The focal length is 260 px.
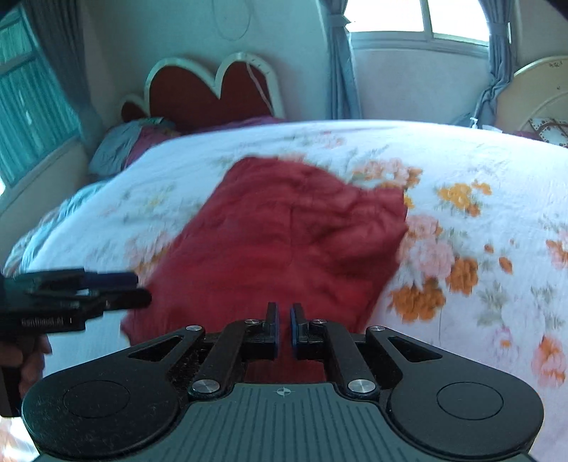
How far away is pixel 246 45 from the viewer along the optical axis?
1255 mm

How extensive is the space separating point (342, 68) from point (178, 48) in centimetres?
112.8

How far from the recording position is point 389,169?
0.436m

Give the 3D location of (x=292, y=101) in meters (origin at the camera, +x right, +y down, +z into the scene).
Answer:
(0.049, -0.897, 1.462)

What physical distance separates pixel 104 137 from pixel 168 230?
1861 mm

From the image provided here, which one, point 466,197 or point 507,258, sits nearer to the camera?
point 507,258

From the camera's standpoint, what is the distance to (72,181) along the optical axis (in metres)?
1.467

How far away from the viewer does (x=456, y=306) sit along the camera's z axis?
222 millimetres

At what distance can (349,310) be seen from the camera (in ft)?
0.536

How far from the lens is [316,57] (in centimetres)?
121.5

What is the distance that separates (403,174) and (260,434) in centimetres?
45.8

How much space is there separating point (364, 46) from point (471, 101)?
69.7 centimetres

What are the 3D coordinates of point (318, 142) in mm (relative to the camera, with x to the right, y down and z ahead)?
(78, -234, 562)

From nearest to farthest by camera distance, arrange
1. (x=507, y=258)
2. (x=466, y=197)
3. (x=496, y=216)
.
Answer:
(x=507, y=258), (x=496, y=216), (x=466, y=197)

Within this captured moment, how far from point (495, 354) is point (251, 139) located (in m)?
0.686

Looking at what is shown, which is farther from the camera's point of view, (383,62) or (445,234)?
(383,62)

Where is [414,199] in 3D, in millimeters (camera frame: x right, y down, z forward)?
(198, -71, 361)

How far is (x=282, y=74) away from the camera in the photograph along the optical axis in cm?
135.5

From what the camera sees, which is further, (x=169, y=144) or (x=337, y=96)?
(x=337, y=96)

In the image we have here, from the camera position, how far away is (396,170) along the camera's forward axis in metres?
0.430

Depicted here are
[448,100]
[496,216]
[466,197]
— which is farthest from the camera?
[448,100]

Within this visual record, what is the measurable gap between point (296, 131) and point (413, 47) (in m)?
1.116

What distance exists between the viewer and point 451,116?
47.00 inches
